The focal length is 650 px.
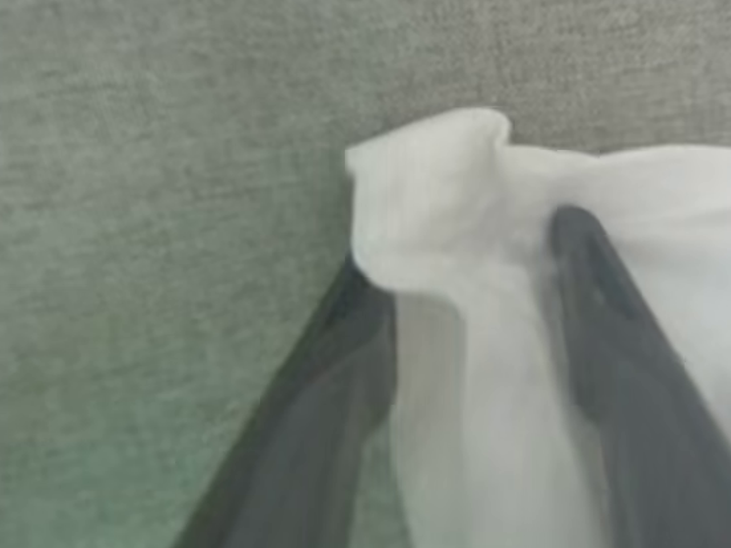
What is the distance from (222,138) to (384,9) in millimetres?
28

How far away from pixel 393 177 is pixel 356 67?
0.016 meters

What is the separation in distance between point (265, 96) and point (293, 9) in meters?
0.012

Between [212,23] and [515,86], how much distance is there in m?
0.041

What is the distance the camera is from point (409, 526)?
0.110 meters

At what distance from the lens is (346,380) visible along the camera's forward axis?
81mm

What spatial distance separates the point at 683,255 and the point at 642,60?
0.031 meters

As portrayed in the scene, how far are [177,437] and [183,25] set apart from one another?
5.8cm

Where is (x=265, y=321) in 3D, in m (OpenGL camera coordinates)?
(-0.014, -0.006, -0.099)

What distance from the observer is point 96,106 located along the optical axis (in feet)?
0.299

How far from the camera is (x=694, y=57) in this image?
0.086 m

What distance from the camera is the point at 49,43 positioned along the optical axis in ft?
0.292

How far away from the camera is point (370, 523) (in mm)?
111

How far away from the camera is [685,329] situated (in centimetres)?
9.4

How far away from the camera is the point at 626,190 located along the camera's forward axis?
0.302ft

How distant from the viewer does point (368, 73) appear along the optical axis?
0.289 ft

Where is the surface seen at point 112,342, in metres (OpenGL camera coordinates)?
(-0.034, -0.009, -0.101)

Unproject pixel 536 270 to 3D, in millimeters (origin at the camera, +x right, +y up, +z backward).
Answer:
(25, 0, -95)
